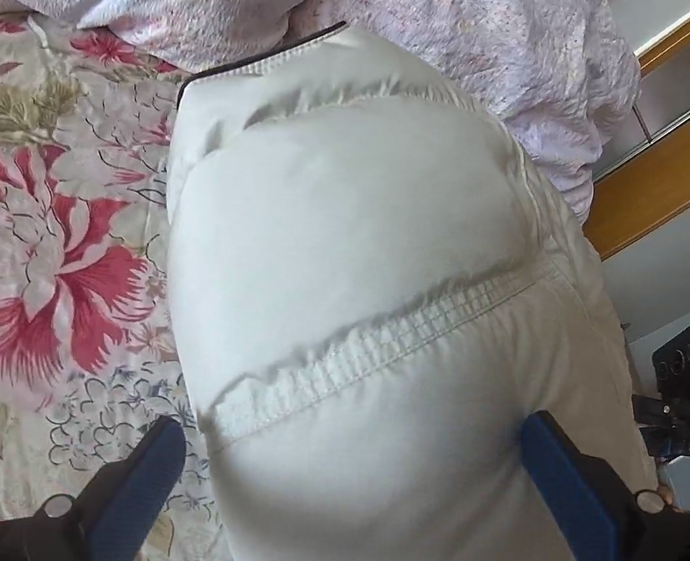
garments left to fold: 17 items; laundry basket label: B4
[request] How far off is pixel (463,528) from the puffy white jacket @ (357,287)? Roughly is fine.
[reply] 3 inches
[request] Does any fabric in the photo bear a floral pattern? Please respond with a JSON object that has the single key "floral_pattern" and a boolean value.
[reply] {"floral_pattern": true}
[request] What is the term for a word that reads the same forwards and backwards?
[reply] A palindrome
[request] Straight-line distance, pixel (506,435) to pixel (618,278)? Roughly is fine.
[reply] 82 inches
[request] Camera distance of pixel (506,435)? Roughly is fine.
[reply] 4 inches
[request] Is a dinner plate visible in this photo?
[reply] No, there is not.
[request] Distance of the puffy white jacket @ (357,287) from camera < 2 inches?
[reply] no
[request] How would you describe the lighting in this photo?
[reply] The scene is lit by soft, fairly even light without harsh shadows.
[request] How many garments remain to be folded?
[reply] There are 17 items left to fold.
